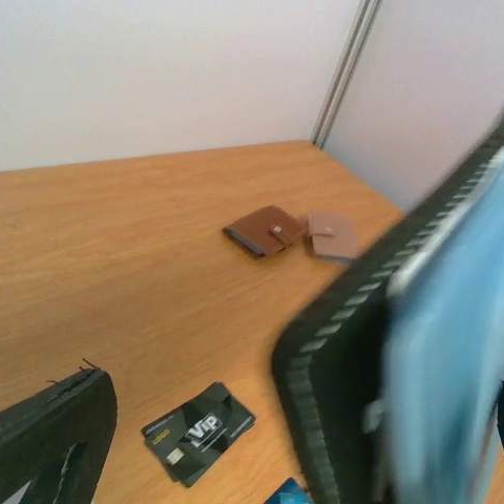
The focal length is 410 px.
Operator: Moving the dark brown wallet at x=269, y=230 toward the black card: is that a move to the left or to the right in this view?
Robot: left
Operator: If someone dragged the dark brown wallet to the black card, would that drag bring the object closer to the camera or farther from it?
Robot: closer
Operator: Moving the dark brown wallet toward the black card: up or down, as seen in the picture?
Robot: down
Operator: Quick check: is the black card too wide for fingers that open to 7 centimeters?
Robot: No
